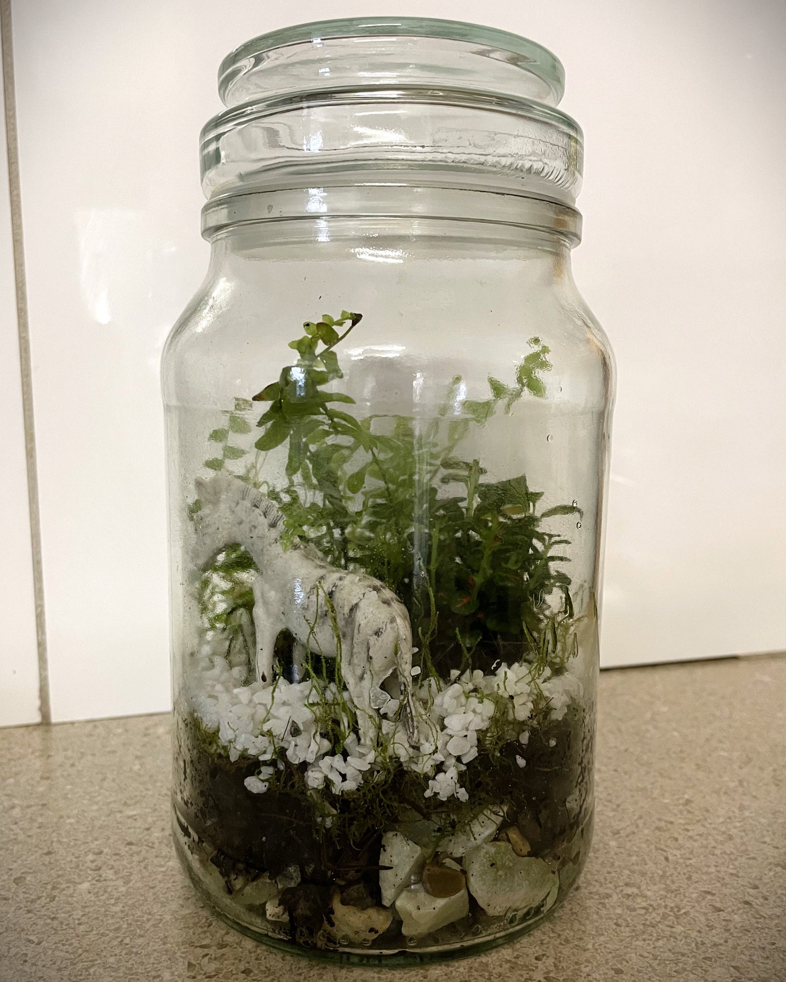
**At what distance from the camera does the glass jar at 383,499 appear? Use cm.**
26.8

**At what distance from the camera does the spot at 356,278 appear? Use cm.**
27.6

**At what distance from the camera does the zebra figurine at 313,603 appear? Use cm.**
26.2

